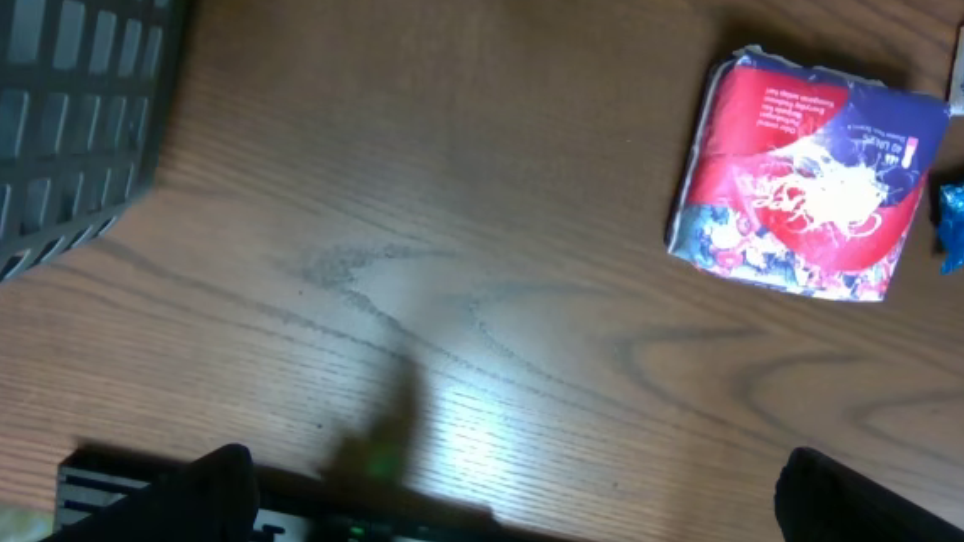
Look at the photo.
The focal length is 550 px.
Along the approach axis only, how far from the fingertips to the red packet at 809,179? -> About 22.9 centimetres, forward only.
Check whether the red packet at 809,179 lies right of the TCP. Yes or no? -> Yes
